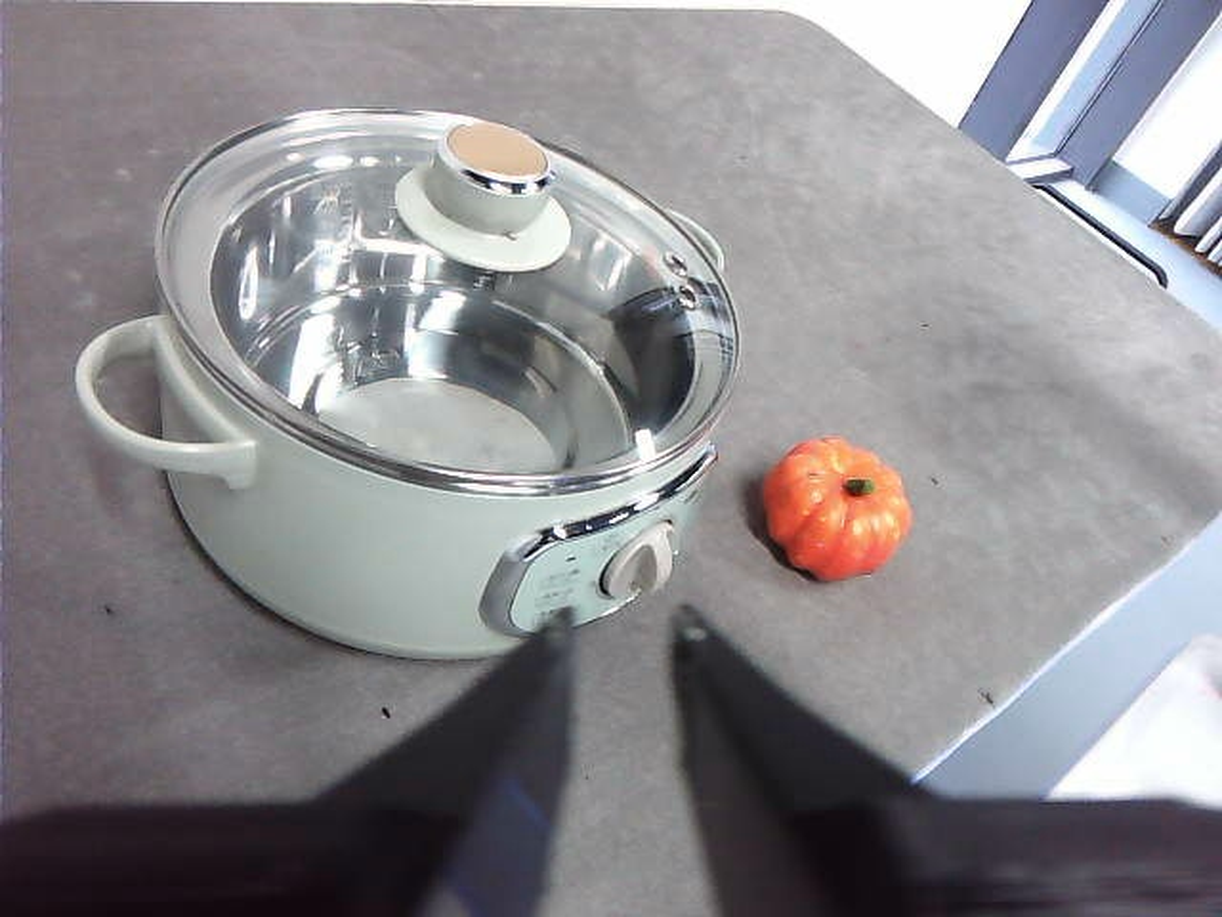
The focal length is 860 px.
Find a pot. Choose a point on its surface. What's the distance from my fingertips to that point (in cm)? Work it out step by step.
Where the fingertips would meet: at (624, 634), depth ≈ 13.3 cm
Pot: at (327, 537), depth ≈ 31.7 cm
Forward = object depth − fingertip depth = 31.7 − 13.3 = 18.4 cm
Right of the fingertips ≈ -10.9 cm
Down from the fingertips ≈ 0.2 cm
Total distance = √(forward² + right² + down²) = √(18.4² + (-10.9)² + 0.2²) = 21.4 cm
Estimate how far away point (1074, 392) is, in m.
0.72
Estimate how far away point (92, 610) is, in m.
0.37
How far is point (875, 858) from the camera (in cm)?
8.3
